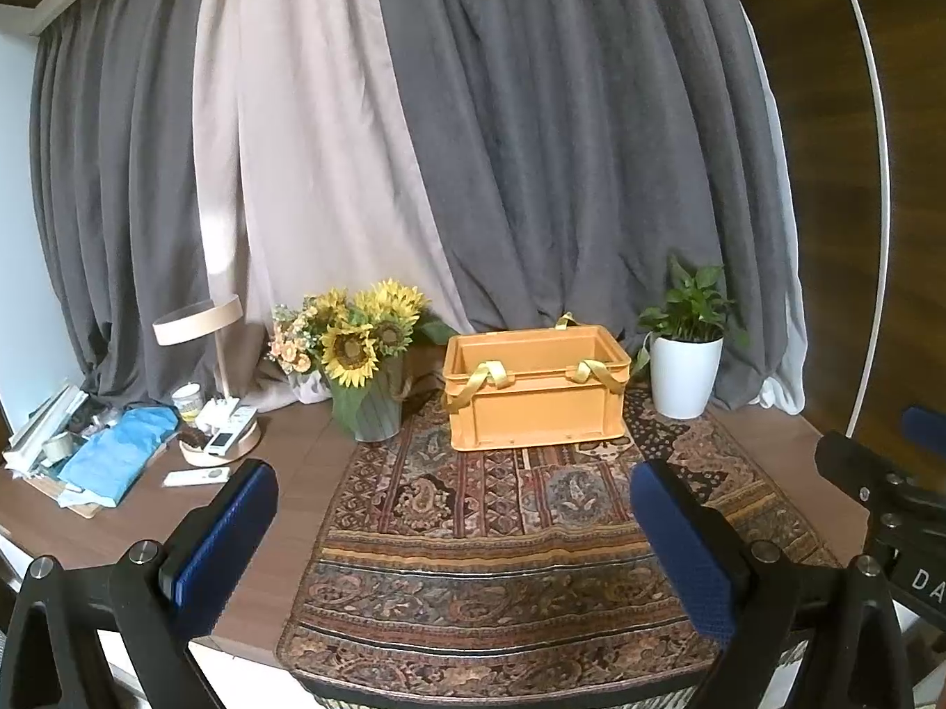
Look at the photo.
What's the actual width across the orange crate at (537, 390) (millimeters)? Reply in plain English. The width across the orange crate at (537, 390) works out to 291mm.
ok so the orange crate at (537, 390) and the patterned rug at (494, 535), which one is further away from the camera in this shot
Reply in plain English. When the orange crate at (537, 390) and the patterned rug at (494, 535) are compared by camera distance, the farther is the orange crate.
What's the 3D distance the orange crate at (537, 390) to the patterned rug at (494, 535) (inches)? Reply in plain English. The segment joining the orange crate at (537, 390) and the patterned rug at (494, 535) has a length of 9.2in.
